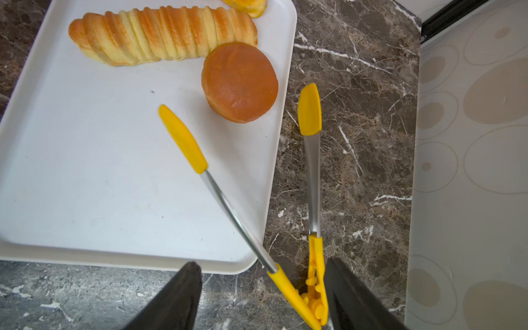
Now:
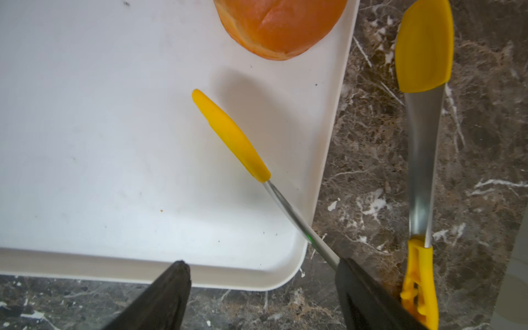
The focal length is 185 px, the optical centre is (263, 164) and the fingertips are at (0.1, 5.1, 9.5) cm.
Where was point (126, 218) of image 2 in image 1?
[137, 222]
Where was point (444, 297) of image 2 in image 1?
[369, 283]
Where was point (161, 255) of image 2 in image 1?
[158, 250]
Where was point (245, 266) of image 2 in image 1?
[220, 259]
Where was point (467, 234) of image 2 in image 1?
[376, 233]
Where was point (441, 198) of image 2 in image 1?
[353, 207]
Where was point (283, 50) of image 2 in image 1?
[243, 119]
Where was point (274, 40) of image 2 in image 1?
[238, 114]
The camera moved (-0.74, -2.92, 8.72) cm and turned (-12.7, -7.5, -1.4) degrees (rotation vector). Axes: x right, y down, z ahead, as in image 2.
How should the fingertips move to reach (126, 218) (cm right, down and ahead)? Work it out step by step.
Match in image 1: (137, 222)
Lens distortion: small
Corrected for the turn = (137, 222) rotated by (12.7, 7.5, 1.4) degrees = (173, 174)
Parallax in x = 173 − 126 = 47 px
Pixels from centre = 173 − 263 = -90 px
Depth = (focal length × move right − pixels from centre × move ahead) ÷ parallax = (185 × (-0.74) − (-90) × 8.72) ÷ 47 = (-136.9 − (-784.8)) ÷ 47 = 647.9 ÷ 47 = 13.8 cm
Right of the camera ≈ -10.2 cm
Down from the camera ≈ 3.8 cm
From the fingertips = (right, down, depth) − fingertips = (-10.2, 3.8, 13.8) − (0.1, 5.1, 9.5) = (-10.3, -1.3, 4.3) cm
Between the fingers? no
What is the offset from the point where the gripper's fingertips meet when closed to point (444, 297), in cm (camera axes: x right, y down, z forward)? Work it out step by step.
Match in image 1: (369, 283)
Lens distortion: small
Corrected for the turn = (369, 283) rotated by (12.7, 7.5, 1.4) degrees = (387, 241)
Parallax in x = 387 − 444 = -57 px
Pixels from centre = 387 − 263 = 124 px
Depth = (focal length × move right − pixels from centre × move ahead) ÷ parallax = (185 × (-0.74) − 124 × 8.72) ÷ (-57) = (-136.9 − 1081.28) ÷ (-57) = -1218.18 ÷ (-57) = 21.4 cm
Right of the camera ≈ 21.1 cm
Down from the camera ≈ 14.4 cm
From the fingertips = (right, down, depth) − fingertips = (21.1, 14.4, 21.4) − (0.1, 5.1, 9.5) = (21.0, 9.3, 11.9) cm
Between the fingers? no
